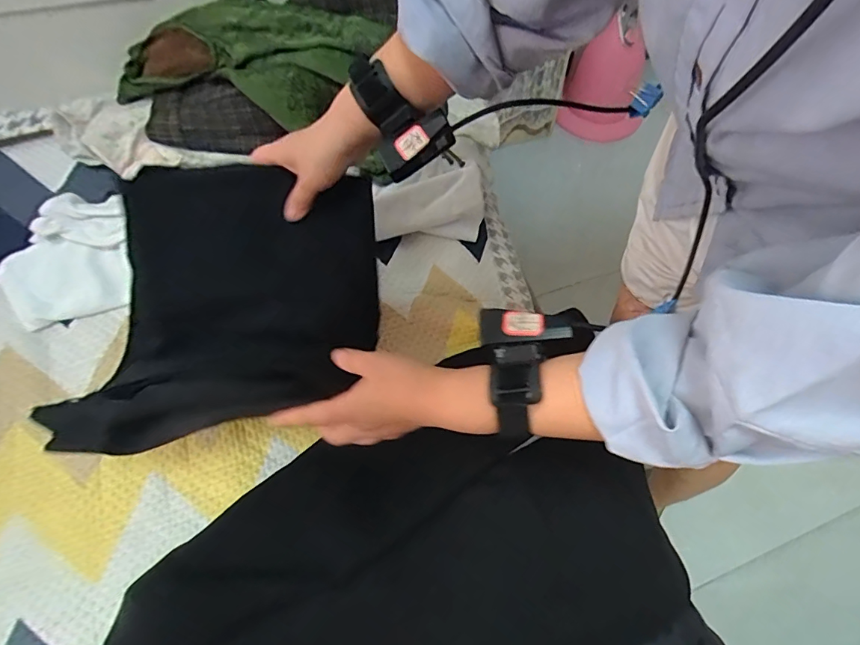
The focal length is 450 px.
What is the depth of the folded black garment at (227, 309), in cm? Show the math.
Edge pixels: (47, 449), (368, 181)
Real span ~ 44.1 cm
Apparent span = sqrt((368 - 47)**2 + (449 - 181)**2) = 418 px
Depth = focal length * real span / apparent span = 450 * 44.1 / 418 = 47.5 cm
